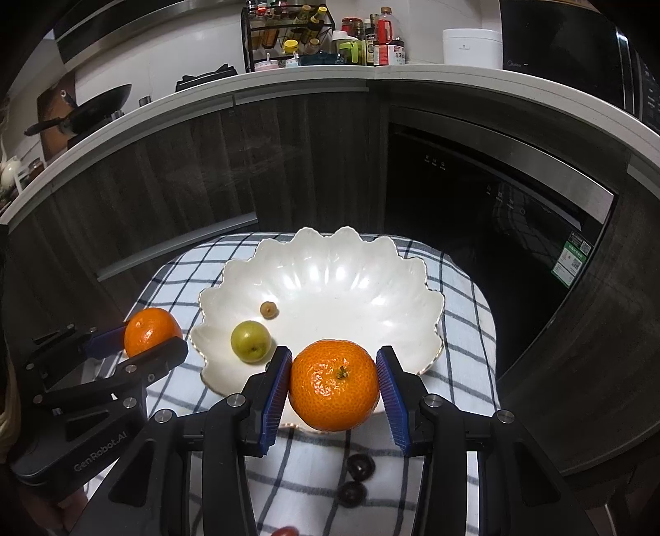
- Which of the two, the blueberry at (361, 466) or the built-in black appliance at (516, 216), is further from the camera?
= built-in black appliance
- between the white scalloped bowl and the green fruit which is further from camera
= white scalloped bowl
- need distance the blueberry at (361, 466) to the built-in black appliance at (516, 216)
(Unit: cm) A rough figure will do. Leave out the unit.
= 44
